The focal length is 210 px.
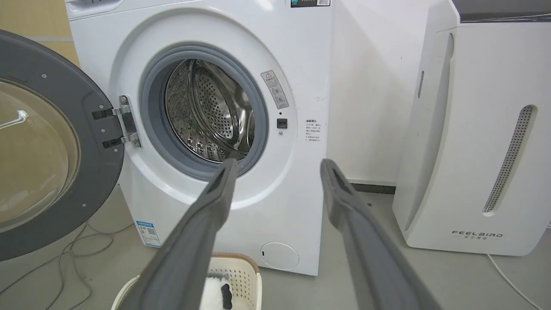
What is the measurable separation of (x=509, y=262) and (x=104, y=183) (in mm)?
1209

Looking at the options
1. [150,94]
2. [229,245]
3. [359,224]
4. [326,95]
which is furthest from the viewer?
[229,245]

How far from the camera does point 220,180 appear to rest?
0.098 m

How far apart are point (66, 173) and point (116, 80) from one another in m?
0.241

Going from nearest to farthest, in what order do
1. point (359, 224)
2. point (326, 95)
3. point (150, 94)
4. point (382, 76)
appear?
point (359, 224) < point (326, 95) < point (150, 94) < point (382, 76)

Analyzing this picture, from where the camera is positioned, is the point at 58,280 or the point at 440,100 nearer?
the point at 440,100

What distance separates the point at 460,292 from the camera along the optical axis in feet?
1.844

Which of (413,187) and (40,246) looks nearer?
(40,246)

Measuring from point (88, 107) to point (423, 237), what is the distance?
1005 mm

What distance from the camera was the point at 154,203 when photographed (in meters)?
0.631

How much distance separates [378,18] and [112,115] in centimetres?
89.1

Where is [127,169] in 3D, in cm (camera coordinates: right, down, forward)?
(-42.2, 4.8, 60.0)

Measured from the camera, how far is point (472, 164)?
0.534 metres

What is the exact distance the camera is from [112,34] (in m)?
0.456

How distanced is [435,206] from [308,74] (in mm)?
560

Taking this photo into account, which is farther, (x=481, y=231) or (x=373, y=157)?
(x=373, y=157)

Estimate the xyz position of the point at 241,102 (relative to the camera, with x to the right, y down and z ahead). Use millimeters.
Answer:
(-136, -204, 858)

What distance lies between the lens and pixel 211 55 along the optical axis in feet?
1.432

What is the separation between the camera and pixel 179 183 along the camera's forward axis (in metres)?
0.599

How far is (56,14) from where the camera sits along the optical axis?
84.4cm

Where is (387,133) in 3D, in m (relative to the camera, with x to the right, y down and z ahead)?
(0.472, -0.080, 0.885)

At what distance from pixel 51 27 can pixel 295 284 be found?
138.1cm

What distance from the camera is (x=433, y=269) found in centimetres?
63.6
